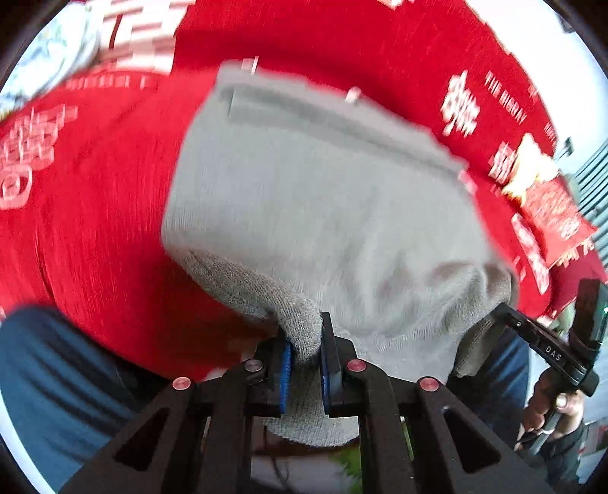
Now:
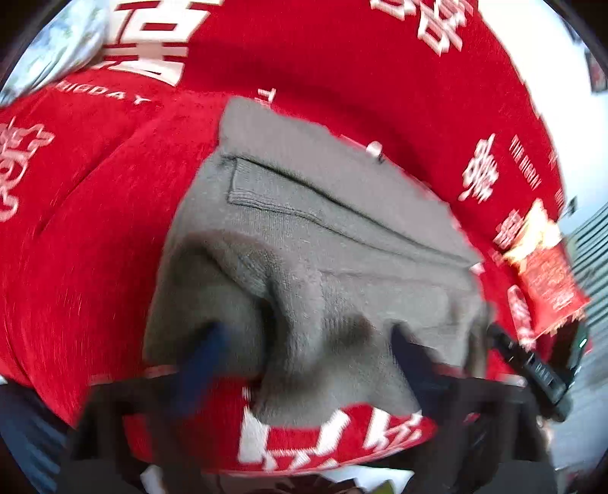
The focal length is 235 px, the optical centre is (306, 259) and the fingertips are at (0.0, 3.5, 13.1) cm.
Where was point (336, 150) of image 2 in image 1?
[316, 89]
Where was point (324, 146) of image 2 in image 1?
[306, 88]
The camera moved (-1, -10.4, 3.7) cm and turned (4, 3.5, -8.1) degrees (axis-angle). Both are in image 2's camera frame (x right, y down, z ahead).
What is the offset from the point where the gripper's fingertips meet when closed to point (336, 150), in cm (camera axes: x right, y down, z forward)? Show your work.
Match in image 1: (316, 89)
Lens distortion: too large to triangulate
Depth by eye ≈ 31.3 cm
Right of the camera ≈ 4.3 cm
Down from the camera ≈ -15.8 cm
From the fingertips = (right, down, depth) − fingertips = (4.3, -15.8, 31.3) − (0.0, 3.5, 13.1) = (4.3, -19.3, 18.2) cm
If I closed now, would that point be between the fingertips? no
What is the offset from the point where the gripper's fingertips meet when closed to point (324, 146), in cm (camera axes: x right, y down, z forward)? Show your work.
Match in image 1: (306, 88)
Lens distortion: too large to triangulate
Depth by eye ≈ 30.0 cm
Right of the camera ≈ 2.6 cm
Down from the camera ≈ -15.8 cm
From the fingertips = (right, down, depth) − fingertips = (2.6, -15.8, 30.0) − (0.0, 3.5, 13.1) = (2.6, -19.3, 16.9) cm
If I closed now, would that point be between the fingertips? no
